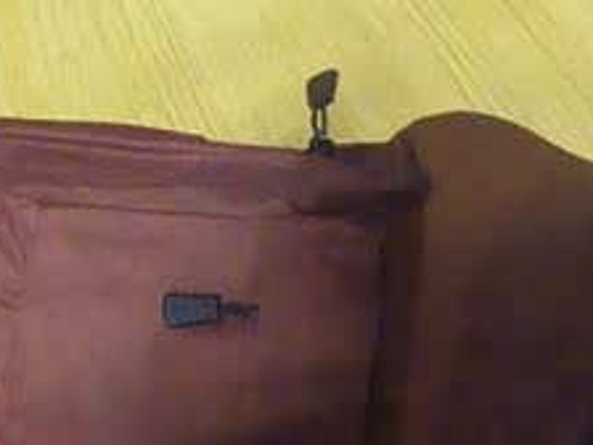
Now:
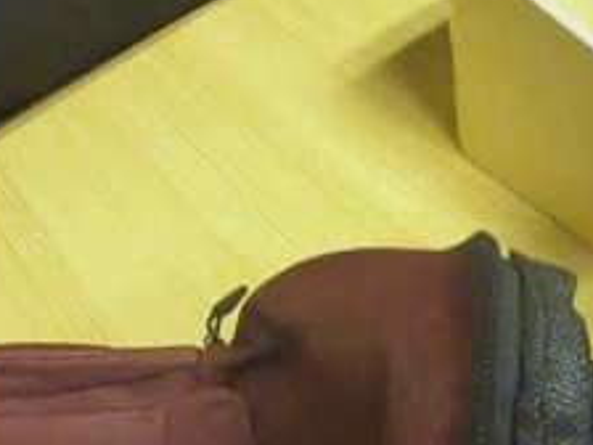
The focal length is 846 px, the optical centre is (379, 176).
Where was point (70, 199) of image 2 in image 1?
out of view
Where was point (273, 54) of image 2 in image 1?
out of view
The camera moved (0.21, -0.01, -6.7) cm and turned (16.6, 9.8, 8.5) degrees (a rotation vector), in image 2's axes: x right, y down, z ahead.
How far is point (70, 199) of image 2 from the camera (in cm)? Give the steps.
Match in image 1: out of view, so can't triangulate
Depth by eye ≈ 54.1 cm
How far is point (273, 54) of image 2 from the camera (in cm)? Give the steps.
Match in image 1: out of view, so can't triangulate
Depth by eye ≈ 61.6 cm
